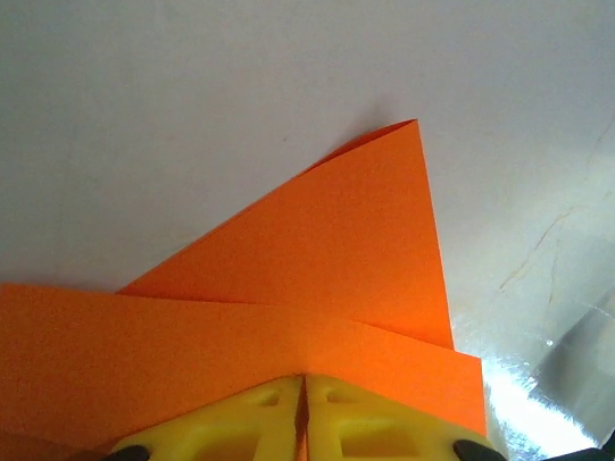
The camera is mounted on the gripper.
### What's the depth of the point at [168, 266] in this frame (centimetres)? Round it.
Roughly 6 centimetres.

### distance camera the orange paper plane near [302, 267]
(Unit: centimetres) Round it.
8 centimetres.

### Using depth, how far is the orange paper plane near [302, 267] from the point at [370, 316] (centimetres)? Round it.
My estimate is 2 centimetres.

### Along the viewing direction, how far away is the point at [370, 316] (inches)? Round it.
Close to 4 inches.

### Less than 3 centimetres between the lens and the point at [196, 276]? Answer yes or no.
No

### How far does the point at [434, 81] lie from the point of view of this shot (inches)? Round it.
It's roughly 4 inches from the lens.

